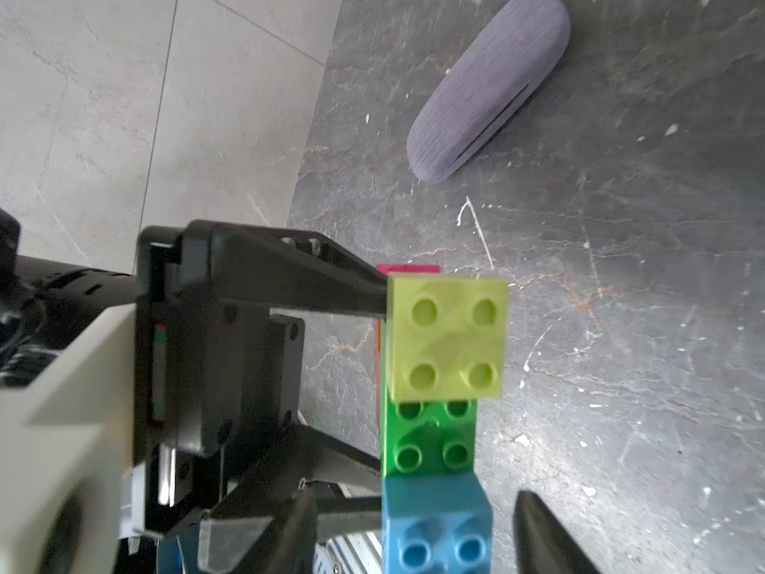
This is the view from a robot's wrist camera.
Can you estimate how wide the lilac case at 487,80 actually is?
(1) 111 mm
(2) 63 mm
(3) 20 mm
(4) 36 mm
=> 2
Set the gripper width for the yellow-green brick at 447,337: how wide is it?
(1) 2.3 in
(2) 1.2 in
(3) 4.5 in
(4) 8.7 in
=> 2
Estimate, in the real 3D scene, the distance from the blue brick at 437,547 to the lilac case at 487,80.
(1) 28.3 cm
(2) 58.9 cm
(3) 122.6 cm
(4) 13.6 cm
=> 1
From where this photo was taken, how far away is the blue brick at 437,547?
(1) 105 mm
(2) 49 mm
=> 1
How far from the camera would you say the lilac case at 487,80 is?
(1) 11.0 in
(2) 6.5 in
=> 1
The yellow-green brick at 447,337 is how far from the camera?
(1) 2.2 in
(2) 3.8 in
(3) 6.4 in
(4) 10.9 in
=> 2
